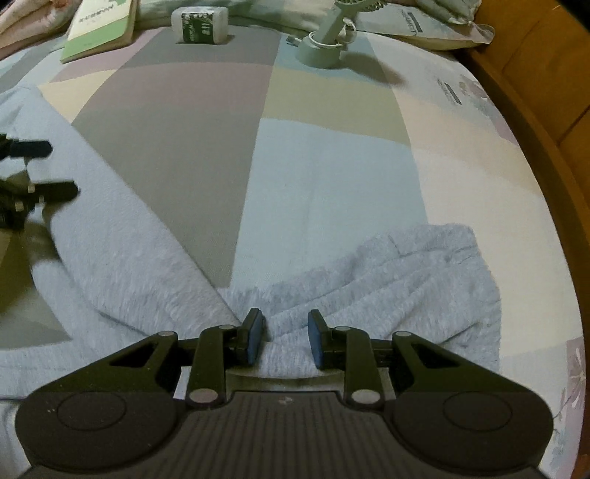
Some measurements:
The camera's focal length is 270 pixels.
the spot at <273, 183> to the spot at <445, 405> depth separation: 19 cm
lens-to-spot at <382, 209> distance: 25 cm
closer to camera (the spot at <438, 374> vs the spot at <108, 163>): The spot at <438, 374>
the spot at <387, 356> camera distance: 9 cm
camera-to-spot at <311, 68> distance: 35 cm
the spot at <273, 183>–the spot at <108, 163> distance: 16 cm
